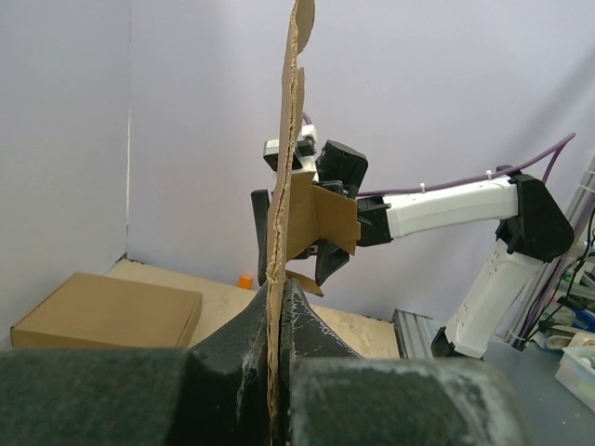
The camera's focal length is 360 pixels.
Say the depth of the surface at (457, 125). Answer in meters. Format: JSON
Answer: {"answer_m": 0.772}
Camera-to-surface at (160, 268) range (meters)? Format: JSON
Answer: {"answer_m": 0.926}
How far does the surface at (327, 133) lie from the point of view of this shot (meters)? Format: JSON
Answer: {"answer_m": 0.808}
